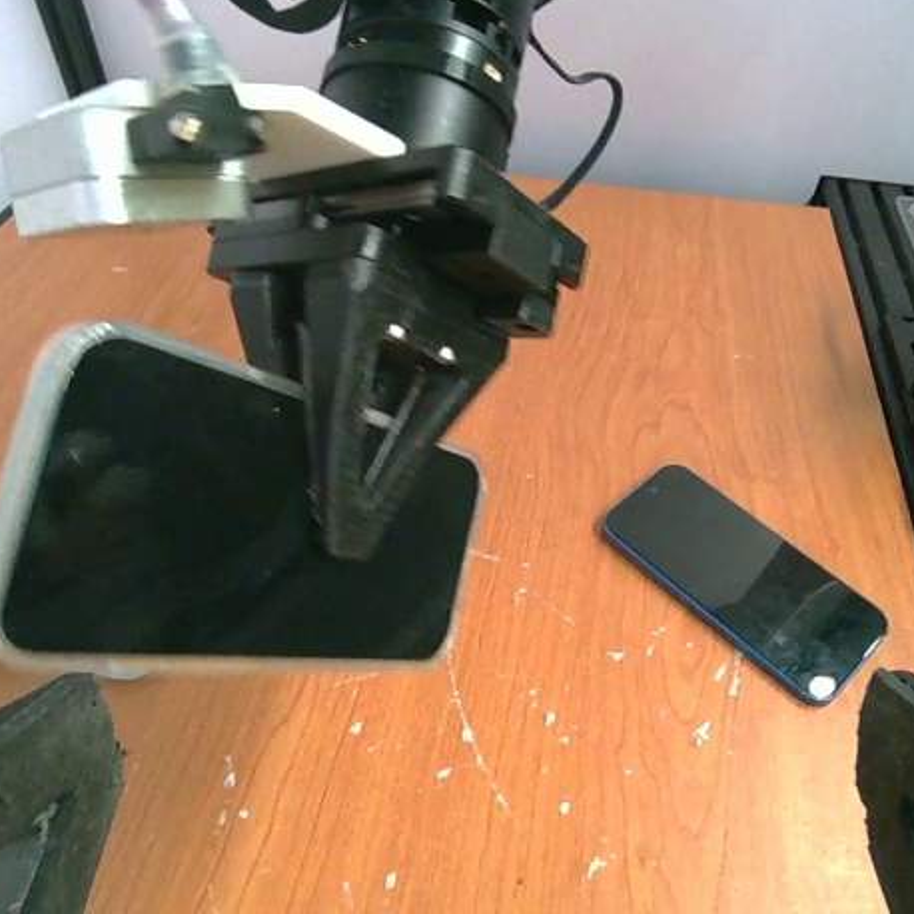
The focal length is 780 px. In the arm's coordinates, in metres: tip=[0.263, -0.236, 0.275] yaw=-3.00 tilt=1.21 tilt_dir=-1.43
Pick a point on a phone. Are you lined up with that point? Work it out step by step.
Phone: pixel (773, 603)
Going straight down, the gripper lands: below the image
Gap right in the image ~ 0.157 m
Gap up in the image ~ 0.185 m
Image right, in the arm's axes = (cos(yaw), sin(yaw)) = (cos(-3.00), sin(-3.00)) = (-0.990, -0.141)
Image up, in the arm's axes = (-sin(yaw), cos(yaw)) = (0.141, -0.990)
Move = gap right * image right + gap up * image up = 0.157 * (-0.990, -0.141) + 0.185 * (0.141, -0.990) = (-0.129, -0.205) m
New position = tip + move = (0.263, -0.236) + (-0.129, -0.205) = (0.134, -0.441) m
Distance to move = sqrt((-0.129)**2 + (-0.205)**2) = 0.242 m
Lined up (within 0.02 m)? 0.242 >= 0.02, so no
